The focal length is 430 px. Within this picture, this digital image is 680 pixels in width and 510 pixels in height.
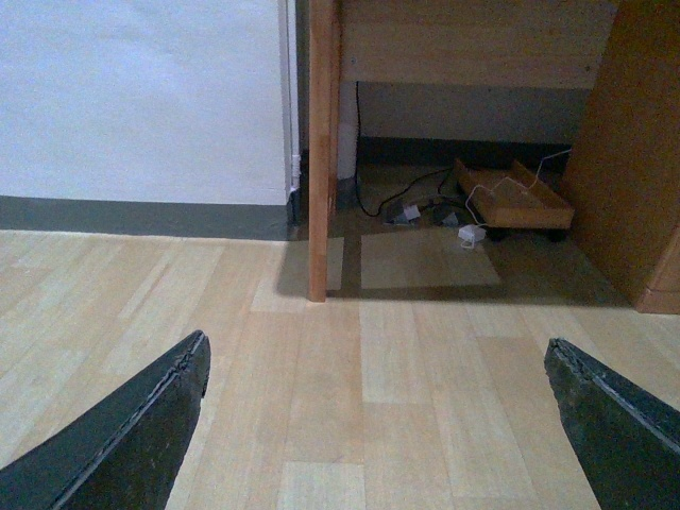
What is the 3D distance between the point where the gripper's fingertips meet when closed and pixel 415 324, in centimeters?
82.4

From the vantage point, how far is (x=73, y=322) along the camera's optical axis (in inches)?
34.37

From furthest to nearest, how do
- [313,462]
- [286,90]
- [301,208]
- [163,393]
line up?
[301,208], [286,90], [313,462], [163,393]

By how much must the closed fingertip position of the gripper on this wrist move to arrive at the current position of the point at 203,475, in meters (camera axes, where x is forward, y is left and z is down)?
(0.499, 0.203, 0.285)

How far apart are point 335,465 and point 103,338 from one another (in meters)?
0.530

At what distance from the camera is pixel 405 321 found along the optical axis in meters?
0.909

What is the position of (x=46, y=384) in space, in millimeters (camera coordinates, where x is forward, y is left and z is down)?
(732, 511, 214)

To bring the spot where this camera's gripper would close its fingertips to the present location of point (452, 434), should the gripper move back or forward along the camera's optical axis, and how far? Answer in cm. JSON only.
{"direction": "forward", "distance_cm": 57.1}

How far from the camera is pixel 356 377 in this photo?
2.530ft

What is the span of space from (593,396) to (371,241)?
111.6 centimetres

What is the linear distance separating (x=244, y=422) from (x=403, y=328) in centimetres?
37.2

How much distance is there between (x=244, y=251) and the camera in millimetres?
1140

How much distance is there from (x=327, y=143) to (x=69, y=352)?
62.9 centimetres

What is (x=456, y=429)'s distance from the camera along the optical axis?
2.227ft

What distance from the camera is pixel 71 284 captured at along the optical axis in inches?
38.68

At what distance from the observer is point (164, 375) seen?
8.1 cm

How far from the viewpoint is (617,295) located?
1.011 metres

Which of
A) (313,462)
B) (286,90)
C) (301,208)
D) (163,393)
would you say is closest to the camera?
(163,393)

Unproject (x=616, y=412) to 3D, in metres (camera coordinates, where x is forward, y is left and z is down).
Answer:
(0.078, -0.051, 0.028)

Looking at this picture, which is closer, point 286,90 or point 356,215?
point 286,90

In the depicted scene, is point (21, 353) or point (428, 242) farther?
point (428, 242)

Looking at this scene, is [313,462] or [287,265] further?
[287,265]

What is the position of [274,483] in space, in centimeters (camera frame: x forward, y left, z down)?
(59.6, 9.2, 31.5)

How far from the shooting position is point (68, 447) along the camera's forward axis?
64 mm

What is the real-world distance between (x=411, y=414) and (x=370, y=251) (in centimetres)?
52.9

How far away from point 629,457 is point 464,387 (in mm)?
728

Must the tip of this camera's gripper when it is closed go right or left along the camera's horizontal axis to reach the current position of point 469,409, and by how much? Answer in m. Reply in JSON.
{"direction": "right", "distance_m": 0.210}
